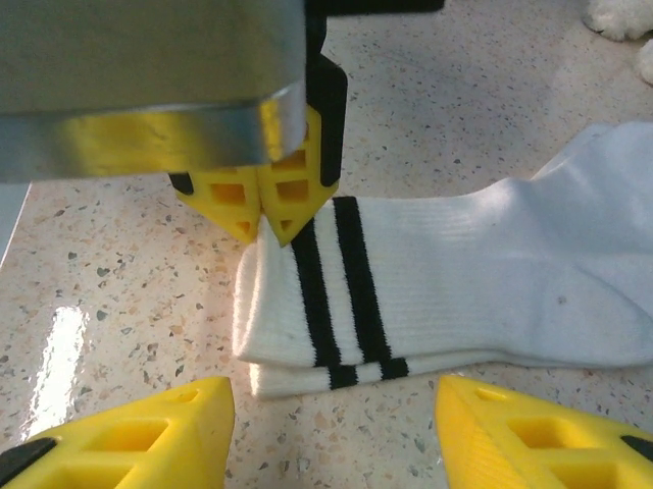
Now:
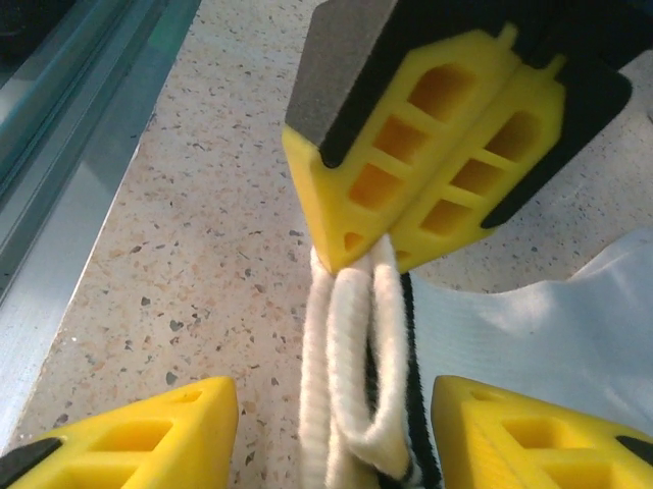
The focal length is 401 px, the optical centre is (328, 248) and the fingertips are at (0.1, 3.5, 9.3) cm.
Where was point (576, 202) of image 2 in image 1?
[503, 112]
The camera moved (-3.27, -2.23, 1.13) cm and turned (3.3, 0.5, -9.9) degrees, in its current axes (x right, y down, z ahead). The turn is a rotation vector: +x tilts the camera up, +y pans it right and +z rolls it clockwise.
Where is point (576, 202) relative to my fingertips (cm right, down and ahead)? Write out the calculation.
In image 1: (503, 112)
Lens distortion: small
Without the rotation = (503, 112) rotated by (-3.3, -0.5, 9.9) degrees = (515, 169)
Parallax in x = 515 - 576 = -61 px
Pixels from centre = 515 - 328 = 187 px
Depth = (focal length * move right - pixels from centre * move ahead) / parallax = (401 * (-3.27) - 187 * 1.13) / (-61) = (-1311.27 - 211.31) / (-61) = -1522.58 / (-61) = 25.0 cm
Right of the camera: about 15.8 cm
Down from the camera: about -2.9 cm
Offset = (right, down, depth) - fingertips = (15.8, -2.9, 25.0) - (0.1, 3.5, 9.3) = (15.7, -6.4, 15.7) cm
If I closed now, would that point be between the fingertips? no
